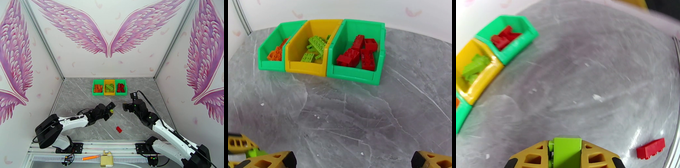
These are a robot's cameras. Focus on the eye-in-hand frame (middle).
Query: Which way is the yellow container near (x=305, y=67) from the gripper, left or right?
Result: Left.
